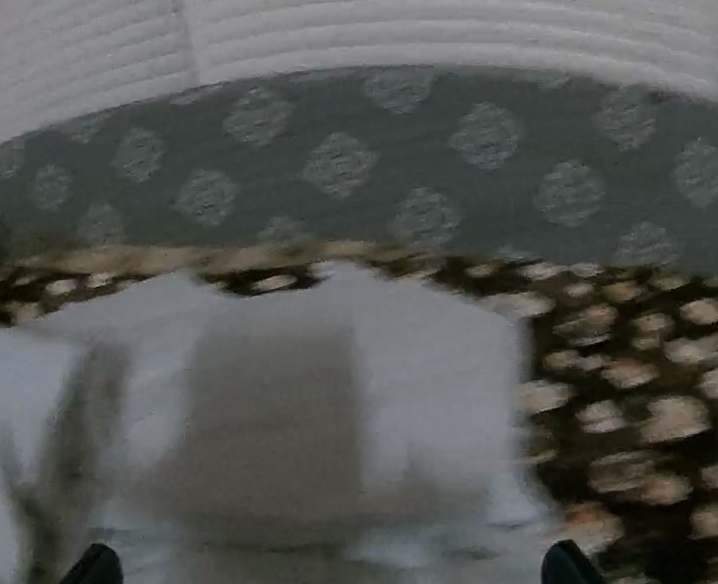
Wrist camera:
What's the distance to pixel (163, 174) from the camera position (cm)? It's about 61.7 centimetres away.
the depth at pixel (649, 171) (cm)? Estimated at 50.4 centimetres.
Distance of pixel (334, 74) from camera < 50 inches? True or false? True
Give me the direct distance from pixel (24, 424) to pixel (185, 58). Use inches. Looks like 29.5 inches.
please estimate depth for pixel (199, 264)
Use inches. It's 24.1 inches away.
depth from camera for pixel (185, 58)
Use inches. It's 30.6 inches away.
